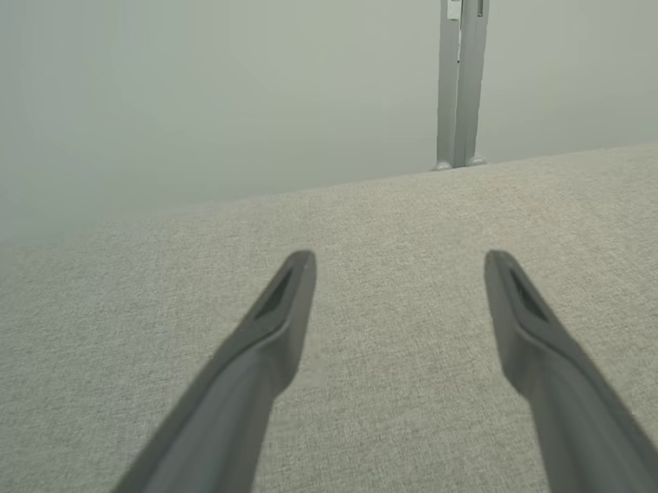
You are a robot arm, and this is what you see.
1. I want to know how far the spot at (355, 226) is from the camera. [cm]
32.3 cm
2. Determine whether the spot at (168, 92) is positioned at a distance of less than 30 cm from the camera. Write 1 for yes and 0 for no.
0
3. I want to know how far the spot at (168, 92) is from the spot at (254, 156). [cm]
14.4 cm
4. How far back from the lens is the spot at (254, 156), in cm?
67.1 cm
5. Estimate depth: the spot at (62, 372). [cm]
23.8 cm
6. Give me the depth of the spot at (632, 469). [cm]
5.2 cm
7. Let me know the depth of the spot at (373, 307). [cm]
24.4 cm
